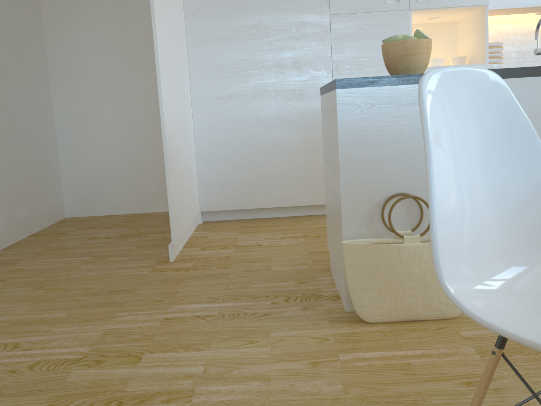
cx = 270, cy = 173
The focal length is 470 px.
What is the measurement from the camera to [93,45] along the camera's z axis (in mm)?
4158

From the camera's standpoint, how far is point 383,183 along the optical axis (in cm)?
187

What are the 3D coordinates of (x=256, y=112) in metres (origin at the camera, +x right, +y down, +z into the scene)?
(-0.11, -0.47, 3.62)

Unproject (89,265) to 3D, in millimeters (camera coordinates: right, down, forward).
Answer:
(-1089, 553, 2805)

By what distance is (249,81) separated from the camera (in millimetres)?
3594

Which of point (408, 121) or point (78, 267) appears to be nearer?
point (408, 121)

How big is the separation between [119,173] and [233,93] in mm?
1438

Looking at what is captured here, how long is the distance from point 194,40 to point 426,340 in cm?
273

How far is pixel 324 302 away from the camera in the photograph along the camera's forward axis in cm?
205

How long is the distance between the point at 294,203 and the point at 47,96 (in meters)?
2.39

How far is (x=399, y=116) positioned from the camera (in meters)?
1.84

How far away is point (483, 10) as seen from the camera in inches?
141

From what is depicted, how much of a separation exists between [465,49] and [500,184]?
3372 mm

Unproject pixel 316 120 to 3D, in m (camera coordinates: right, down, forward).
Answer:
(0.35, -0.41, 3.63)

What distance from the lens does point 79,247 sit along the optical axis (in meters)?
3.25

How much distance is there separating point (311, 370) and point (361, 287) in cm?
40

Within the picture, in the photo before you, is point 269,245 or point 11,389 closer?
point 11,389

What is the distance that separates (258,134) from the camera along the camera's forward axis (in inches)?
143

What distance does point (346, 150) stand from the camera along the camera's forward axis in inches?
73.0

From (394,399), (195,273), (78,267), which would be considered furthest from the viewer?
(78,267)

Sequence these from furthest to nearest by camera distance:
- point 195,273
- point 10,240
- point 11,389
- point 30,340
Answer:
point 10,240, point 195,273, point 30,340, point 11,389

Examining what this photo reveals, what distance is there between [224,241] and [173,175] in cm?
62
